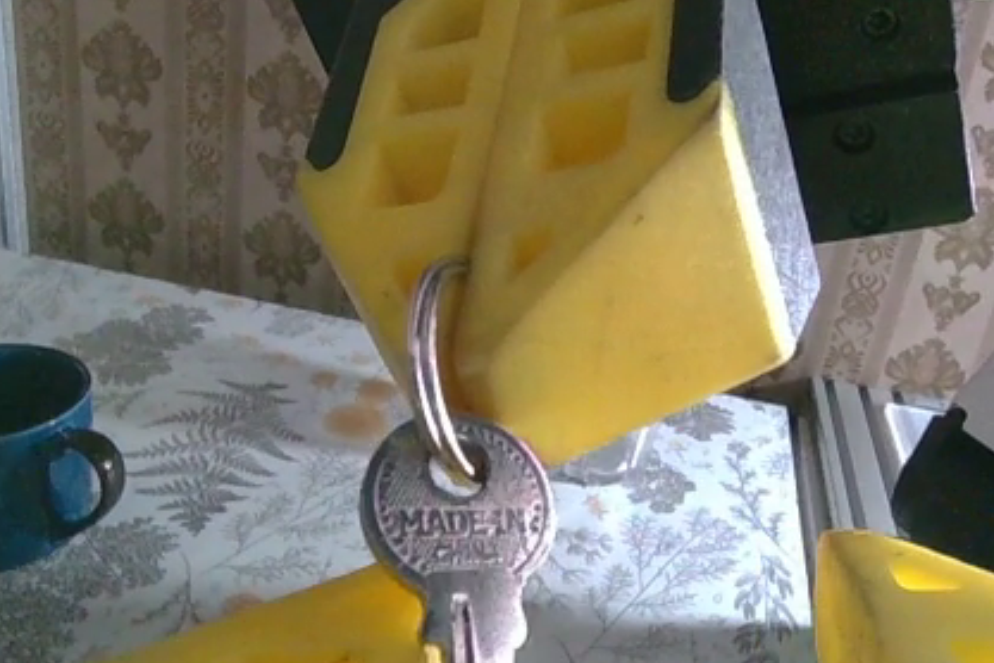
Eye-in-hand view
quick check: the flat silvery key at (456, 516) left or right of the tool tip
Use a full sentence. To grasp the flat silvery key at (456, 516), the jaws have to slide left.
In the image seen by the wrist camera, must the arm shift upward or downward to aim at the flat silvery key at (456, 516)? Use a full sentence. For the fingers to point right at the flat silvery key at (456, 516), the wrist-cam view says move up.
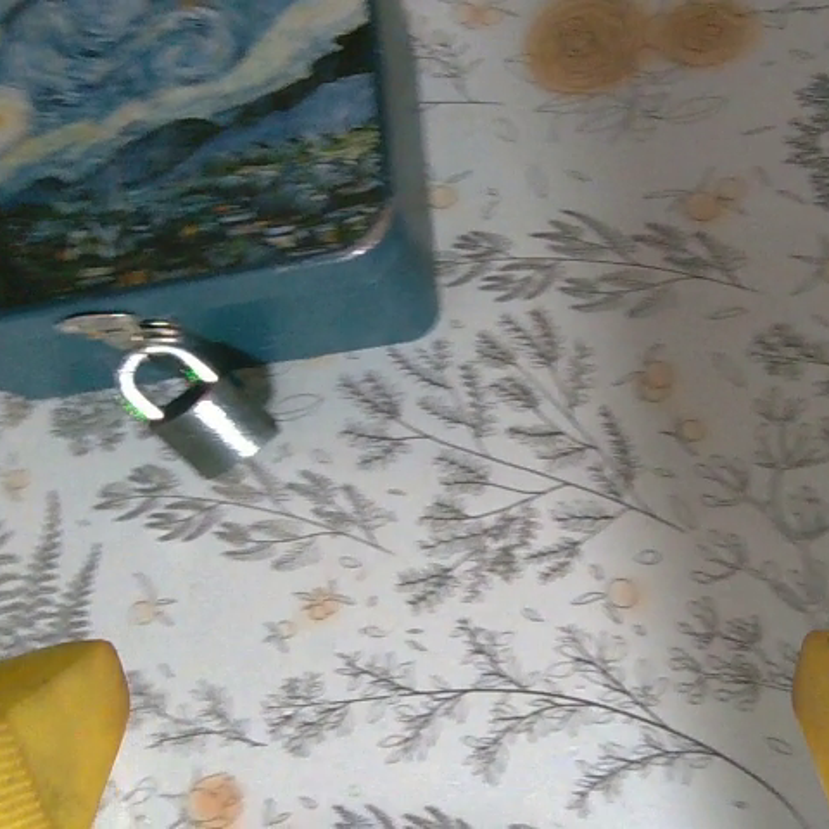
quick check: the padlock at (206, 411) left or right of the tool tip
Use a full sentence. To grasp the padlock at (206, 411), the jaws have to slide left.
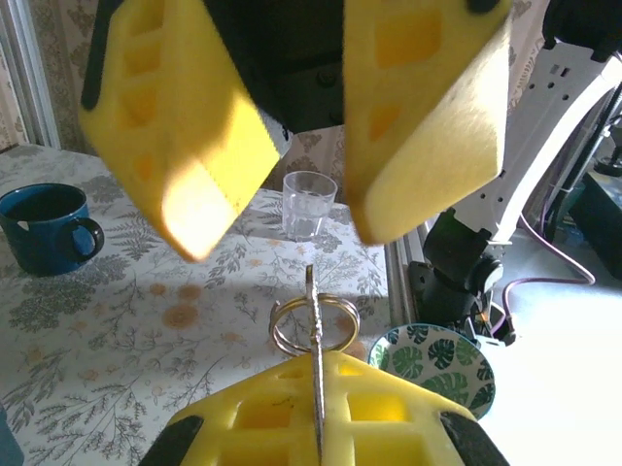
quick check: the blue mug left or right of the tool tip
Use a full sentence. To grasp the blue mug, the jaws have to slide left.
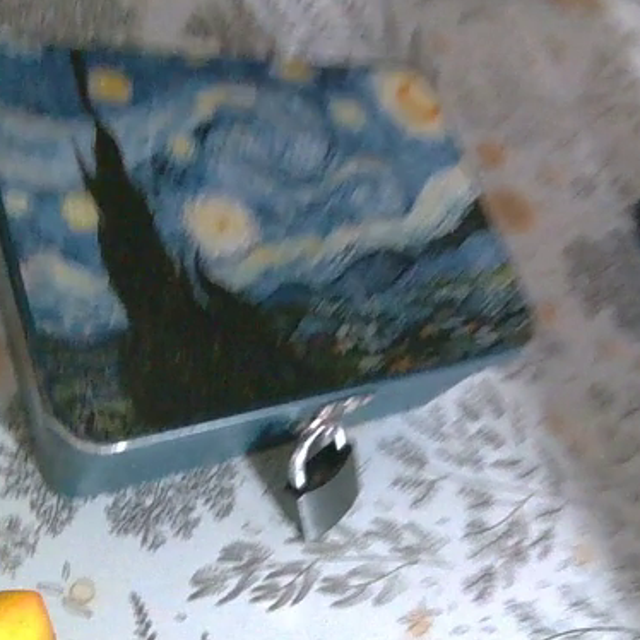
quick check: the tiny padlock at (320, 478) left or right of the tool tip
Use a full sentence. To grasp the tiny padlock at (320, 478), the jaws have to slide left.
